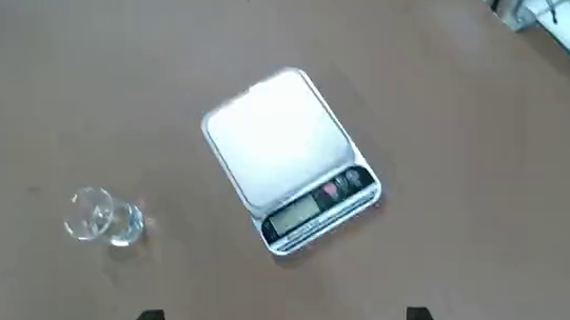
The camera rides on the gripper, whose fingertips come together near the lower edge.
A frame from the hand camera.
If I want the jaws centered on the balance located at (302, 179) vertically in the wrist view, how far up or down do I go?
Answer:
0.6cm up
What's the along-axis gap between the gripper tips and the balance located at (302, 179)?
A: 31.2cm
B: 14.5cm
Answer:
A
